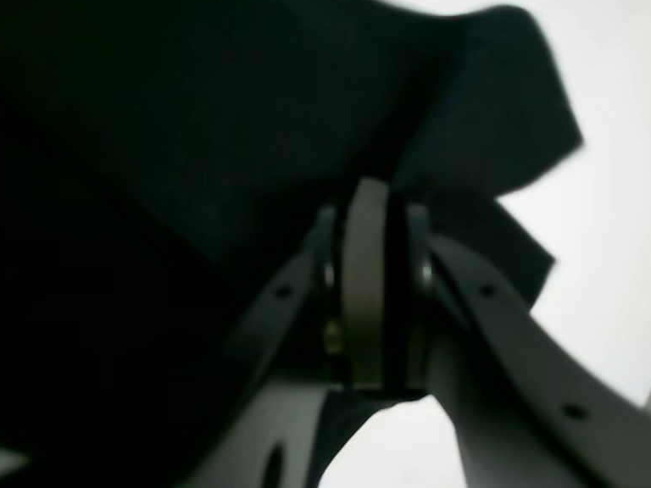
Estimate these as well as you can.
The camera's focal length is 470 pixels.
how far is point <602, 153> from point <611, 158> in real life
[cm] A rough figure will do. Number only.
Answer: 1
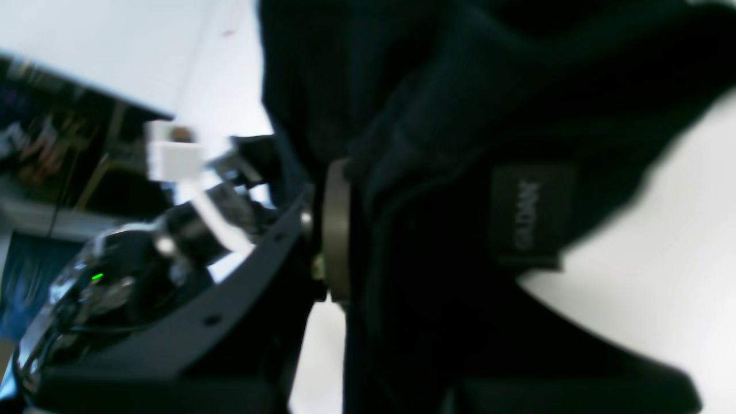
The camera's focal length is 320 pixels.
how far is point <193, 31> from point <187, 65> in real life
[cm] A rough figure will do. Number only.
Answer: 8
